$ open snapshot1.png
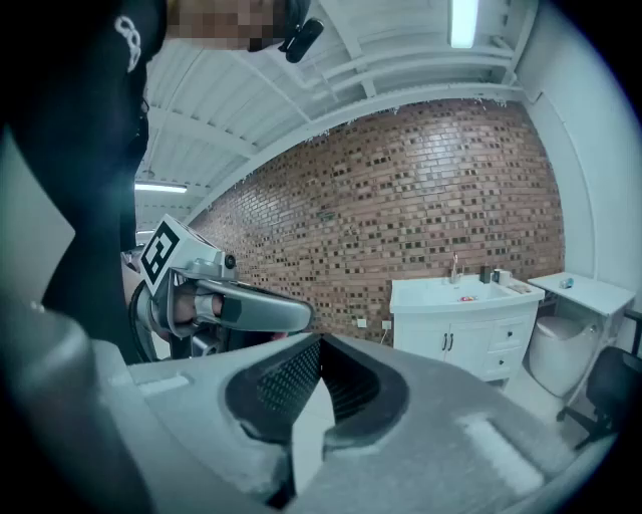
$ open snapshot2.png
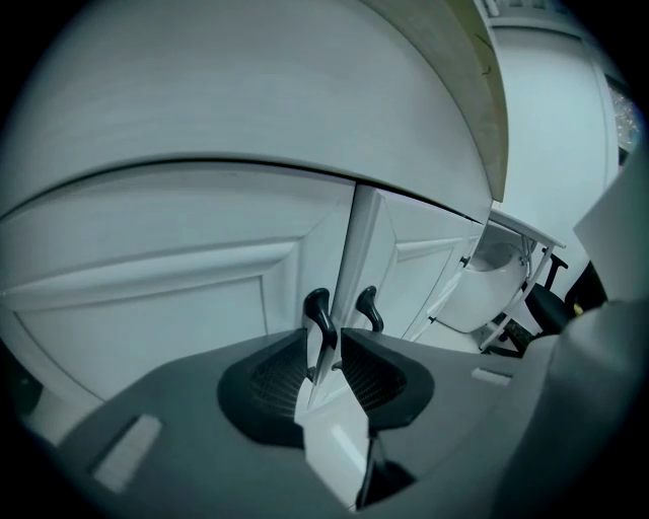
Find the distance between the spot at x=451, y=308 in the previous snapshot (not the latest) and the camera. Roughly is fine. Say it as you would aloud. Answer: two feet
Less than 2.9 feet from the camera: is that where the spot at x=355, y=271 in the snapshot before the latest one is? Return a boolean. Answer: false
